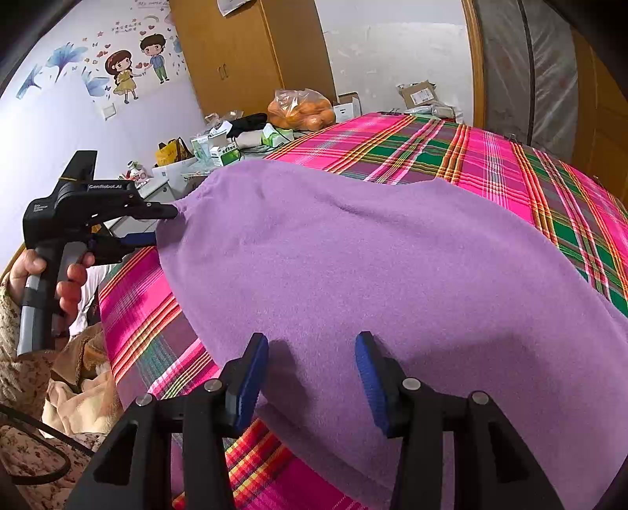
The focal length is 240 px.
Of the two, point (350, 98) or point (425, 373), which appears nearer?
point (425, 373)

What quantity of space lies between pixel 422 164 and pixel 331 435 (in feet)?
1.05

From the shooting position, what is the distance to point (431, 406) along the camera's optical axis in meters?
0.06

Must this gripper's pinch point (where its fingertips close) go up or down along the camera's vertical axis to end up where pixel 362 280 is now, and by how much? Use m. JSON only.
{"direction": "up", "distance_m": 0.033}

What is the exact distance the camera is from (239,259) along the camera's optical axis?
190mm

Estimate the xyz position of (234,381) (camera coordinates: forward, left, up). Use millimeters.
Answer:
(80, 28, -39)

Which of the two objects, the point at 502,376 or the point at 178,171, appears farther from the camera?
the point at 178,171

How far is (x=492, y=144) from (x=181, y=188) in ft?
5.09

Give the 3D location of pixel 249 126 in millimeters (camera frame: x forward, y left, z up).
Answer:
(939, 289, 689)

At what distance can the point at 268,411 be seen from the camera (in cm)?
11.3

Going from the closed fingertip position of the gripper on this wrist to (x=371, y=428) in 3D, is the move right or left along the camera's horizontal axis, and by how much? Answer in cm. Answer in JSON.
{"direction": "right", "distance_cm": 2.8}

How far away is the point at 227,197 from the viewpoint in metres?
0.25

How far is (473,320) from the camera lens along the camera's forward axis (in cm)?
11.6

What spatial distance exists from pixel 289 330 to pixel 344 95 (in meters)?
1.80

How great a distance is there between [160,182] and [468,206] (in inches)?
53.42

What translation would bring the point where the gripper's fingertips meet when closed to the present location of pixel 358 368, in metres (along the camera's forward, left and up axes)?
(-0.013, -0.023, -0.012)

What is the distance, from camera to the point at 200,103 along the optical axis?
1312 mm

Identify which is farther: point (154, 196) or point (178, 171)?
point (178, 171)

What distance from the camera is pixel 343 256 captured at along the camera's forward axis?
0.17m

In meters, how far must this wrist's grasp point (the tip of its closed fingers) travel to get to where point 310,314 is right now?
0.02

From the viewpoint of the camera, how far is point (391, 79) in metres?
1.10

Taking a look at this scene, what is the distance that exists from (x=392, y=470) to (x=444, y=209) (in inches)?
7.46

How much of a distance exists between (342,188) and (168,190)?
1217 millimetres

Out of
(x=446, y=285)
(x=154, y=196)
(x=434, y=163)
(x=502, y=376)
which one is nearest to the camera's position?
(x=502, y=376)

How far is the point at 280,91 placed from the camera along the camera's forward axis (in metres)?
0.85

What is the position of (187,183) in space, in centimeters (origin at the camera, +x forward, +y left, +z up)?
(132.7, 79.4, 58.8)

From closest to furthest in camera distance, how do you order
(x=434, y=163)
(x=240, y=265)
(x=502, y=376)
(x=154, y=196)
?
(x=502, y=376), (x=240, y=265), (x=434, y=163), (x=154, y=196)
